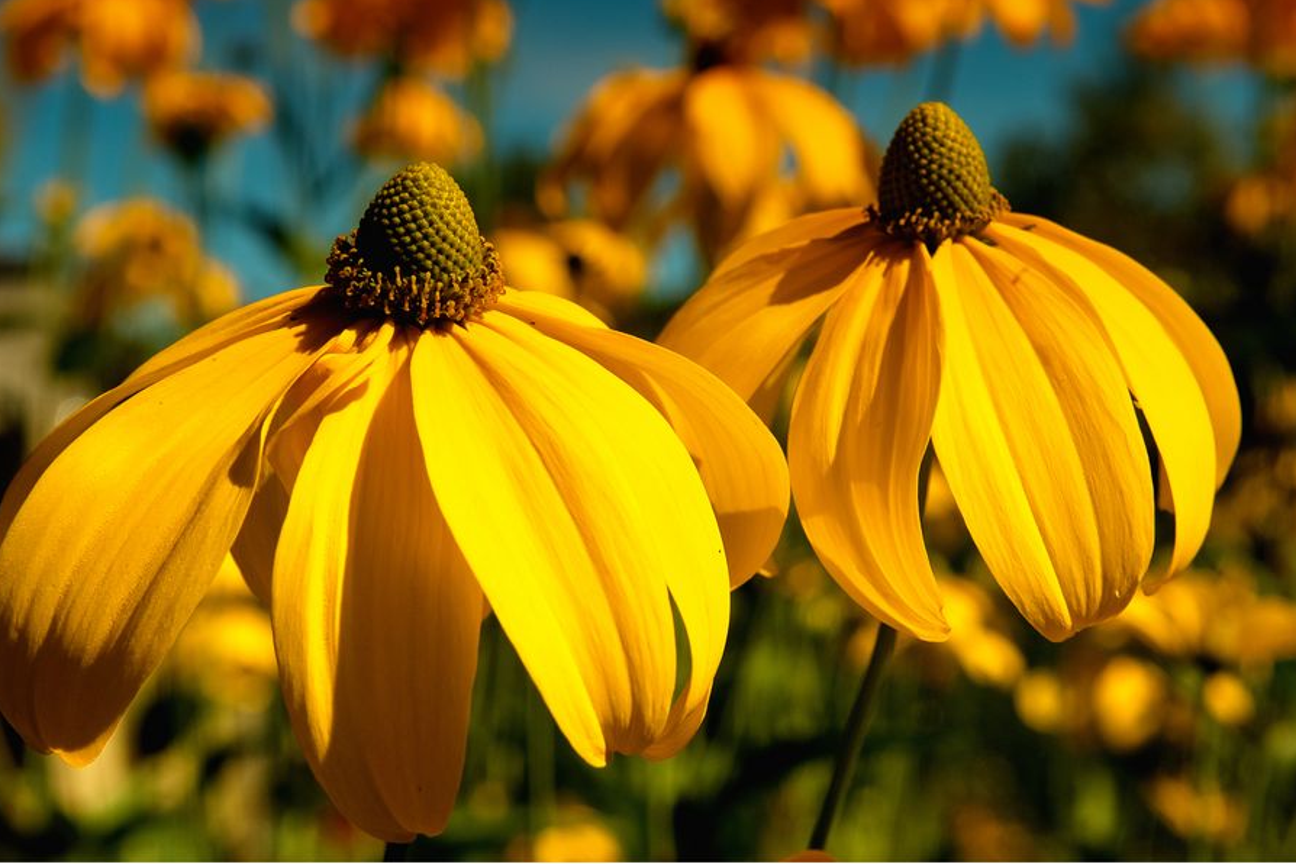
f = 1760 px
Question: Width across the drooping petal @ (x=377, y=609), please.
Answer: about 22 millimetres

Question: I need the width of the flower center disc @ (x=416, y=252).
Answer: about 19 millimetres

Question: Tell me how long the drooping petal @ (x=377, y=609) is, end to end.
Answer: about 50 millimetres

